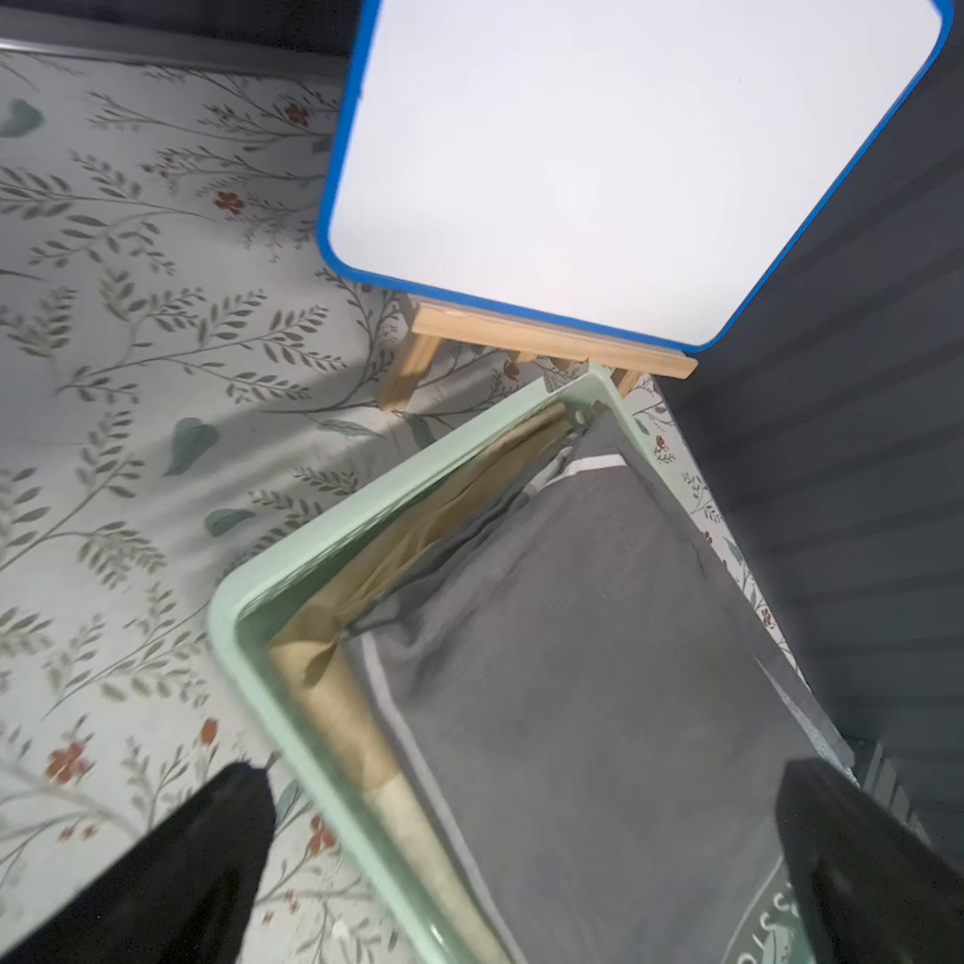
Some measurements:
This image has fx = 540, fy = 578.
To center the easel on the gripper's axis, what sideways and vertical motion is required? Use meters.
-> Right: 0.008 m and up: 0.018 m.
Tell me which way, left or right, the TCP should go for the mint-green basket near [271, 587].
A) right
B) left
-> B
From the tips of the fingers, how far forward along the approach axis is the easel?
A) 0.081 m
B) 0.239 m
C) 0.047 m
D) 0.139 m
-> B
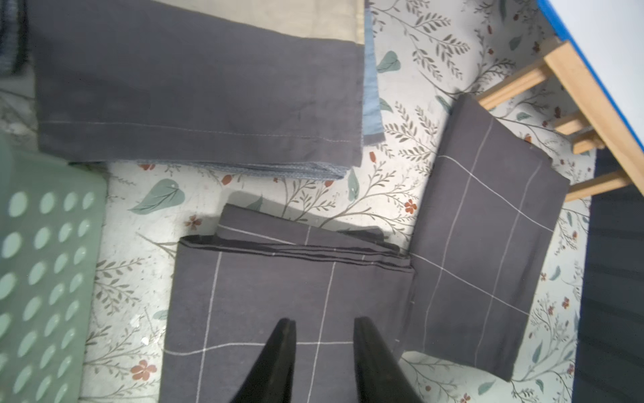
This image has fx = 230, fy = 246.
Tell me which way, left or right, the TCP should go for the mint-green basket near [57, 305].
A) right
B) left
-> B
From the tips of the fingers, how far forward along the approach axis is the mint-green basket? Use meters.
-> 0.018 m.
